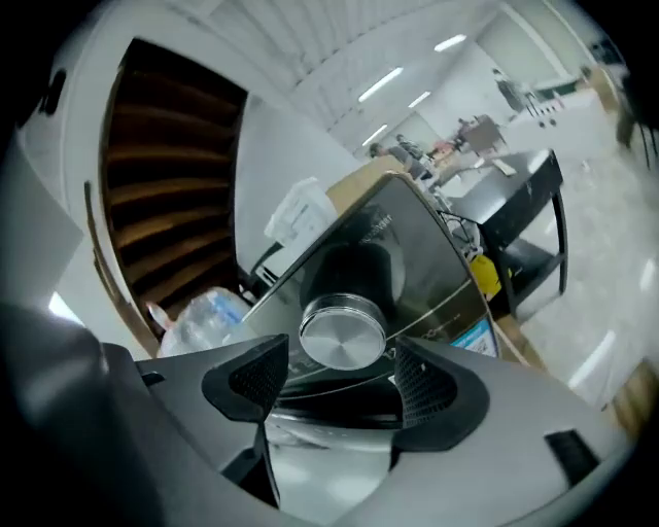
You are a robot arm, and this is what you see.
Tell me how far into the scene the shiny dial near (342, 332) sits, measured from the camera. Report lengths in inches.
Estimated at 3.9 in.
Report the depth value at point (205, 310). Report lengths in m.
Looks like 0.621 m.
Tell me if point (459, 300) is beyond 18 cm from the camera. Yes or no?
No
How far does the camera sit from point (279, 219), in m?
It's about 0.298 m away.
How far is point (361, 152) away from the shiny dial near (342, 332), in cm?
About 664.9 cm, straight-line.
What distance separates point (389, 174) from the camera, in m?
0.084 m from the camera.
